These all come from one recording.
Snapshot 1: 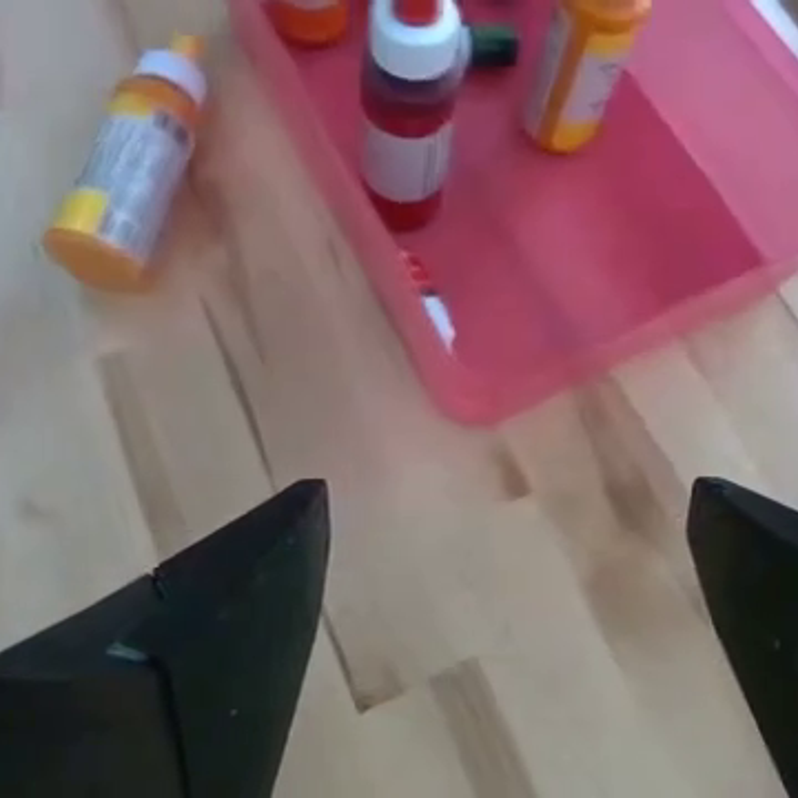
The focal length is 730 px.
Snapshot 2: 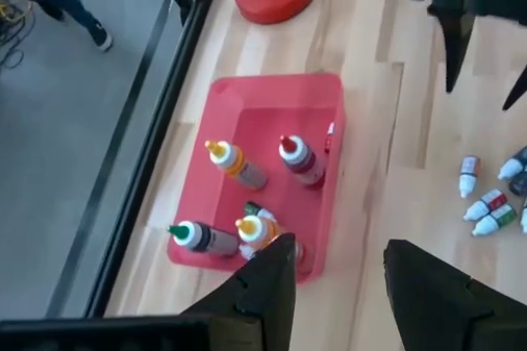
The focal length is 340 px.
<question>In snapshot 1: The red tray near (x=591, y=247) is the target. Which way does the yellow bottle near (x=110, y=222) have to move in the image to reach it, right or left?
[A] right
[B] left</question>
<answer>A</answer>
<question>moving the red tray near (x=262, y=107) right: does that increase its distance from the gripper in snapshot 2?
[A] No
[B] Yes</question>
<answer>A</answer>
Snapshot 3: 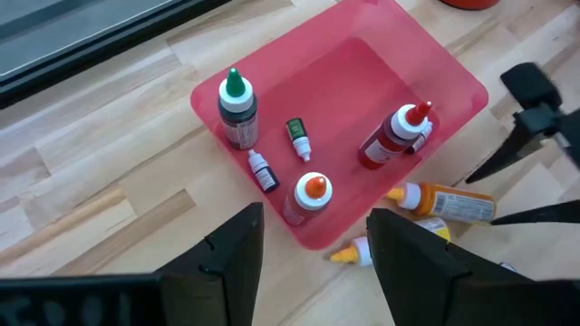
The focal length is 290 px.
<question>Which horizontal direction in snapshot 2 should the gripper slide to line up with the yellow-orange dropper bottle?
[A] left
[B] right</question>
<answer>A</answer>
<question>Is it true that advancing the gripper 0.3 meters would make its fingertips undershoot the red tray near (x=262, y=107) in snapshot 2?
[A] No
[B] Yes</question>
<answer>B</answer>
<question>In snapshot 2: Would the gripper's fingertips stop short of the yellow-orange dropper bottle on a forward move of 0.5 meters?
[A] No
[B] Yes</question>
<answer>A</answer>
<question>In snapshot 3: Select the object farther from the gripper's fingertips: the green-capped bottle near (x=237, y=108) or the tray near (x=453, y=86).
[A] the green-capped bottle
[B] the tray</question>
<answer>B</answer>
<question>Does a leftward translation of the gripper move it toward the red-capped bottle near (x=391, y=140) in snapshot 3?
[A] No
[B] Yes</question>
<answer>A</answer>
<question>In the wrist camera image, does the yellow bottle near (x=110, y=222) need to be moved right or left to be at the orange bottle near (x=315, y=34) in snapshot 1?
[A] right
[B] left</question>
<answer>A</answer>
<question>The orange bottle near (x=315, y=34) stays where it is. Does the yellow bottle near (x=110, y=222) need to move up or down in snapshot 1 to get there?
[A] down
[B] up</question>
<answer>B</answer>
